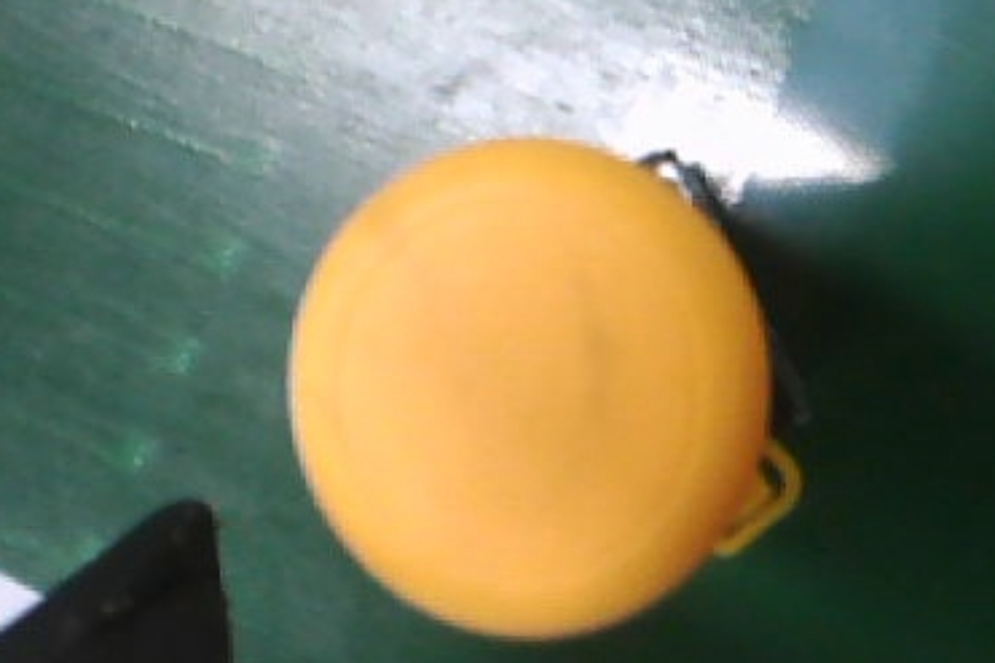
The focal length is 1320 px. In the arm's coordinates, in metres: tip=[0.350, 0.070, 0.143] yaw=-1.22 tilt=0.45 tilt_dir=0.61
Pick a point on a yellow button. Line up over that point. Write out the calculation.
Yellow button: pixel (532, 342)
Going straight down, the gripper lands at: (673, 600)
Error right in the image ≈ -0.011 m
Error up in the image ≈ 0.023 m
Image right, in the arm's axes = (cos(yaw), sin(yaw)) = (cos(-1.22), sin(-1.22)) = (0.344, -0.939)
Image up, in the arm's axes = (-sin(yaw), cos(yaw)) = (0.939, 0.344)
Move = error right × image right + error up × image up = -0.011 × (0.344, -0.939) + 0.023 × (0.939, 0.344) = (0.018, 0.018) m
Goal = tip + move = (0.350, 0.070) + (0.018, 0.018) = (0.368, 0.088) m
Length of the move = √(0.018² + 0.018²) = 0.025 m
Already lined up (within 0.02 m)? 0.025 ≥ 0.02, so no
